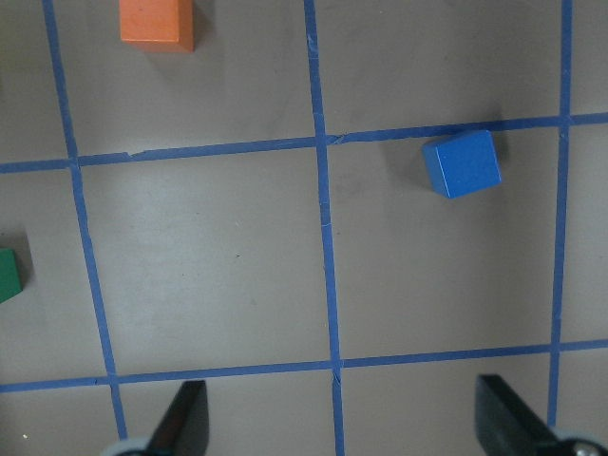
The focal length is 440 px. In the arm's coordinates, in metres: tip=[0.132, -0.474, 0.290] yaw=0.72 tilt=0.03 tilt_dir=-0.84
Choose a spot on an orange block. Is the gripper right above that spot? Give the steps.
Orange block: pixel (155, 26)
Where the gripper would land: (319, 247)
Gap right in the image ≈ -0.133 m
Gap up in the image ≈ 0.199 m
Image right, in the arm's axes = (cos(yaw), sin(yaw)) = (cos(0.72), sin(0.72)) = (0.752, 0.659)
Image up, in the arm's axes = (-sin(yaw), cos(yaw)) = (-0.659, 0.752)
Move = gap right × image right + gap up × image up = -0.133 × (0.752, 0.659) + 0.199 × (-0.659, 0.752) = (-0.231, 0.062) m
Goal = tip + move = (0.132, -0.474) + (-0.231, 0.062) = (-0.099, -0.412) m
Distance to move = √((-0.231)² + 0.062²) = 0.239 m
Lined up (within 0.02 m)? 0.239 ≥ 0.02, so no
